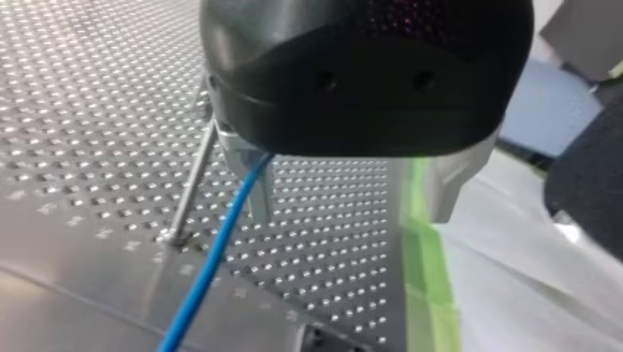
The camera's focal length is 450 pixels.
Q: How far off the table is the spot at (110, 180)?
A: 0.0 centimeters
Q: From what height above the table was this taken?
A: 23.4 centimeters
